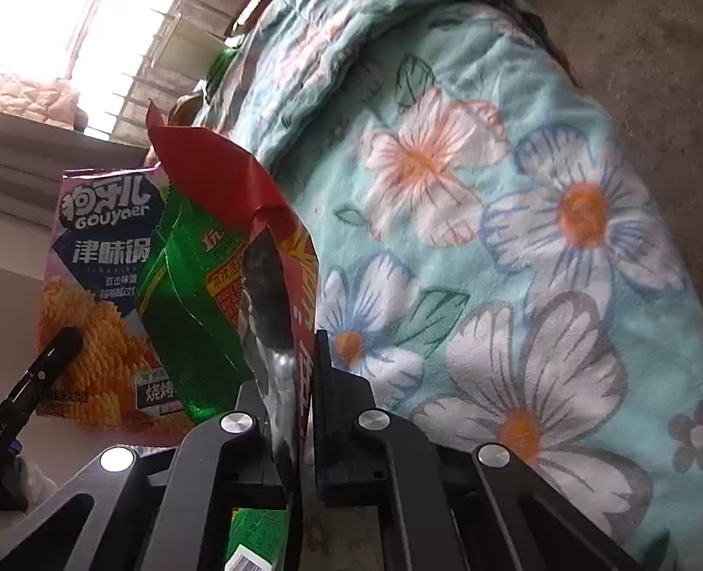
* **camera proximity the spot at column 361, row 452 vs the spot at column 17, row 107:** The spot at column 361, row 452
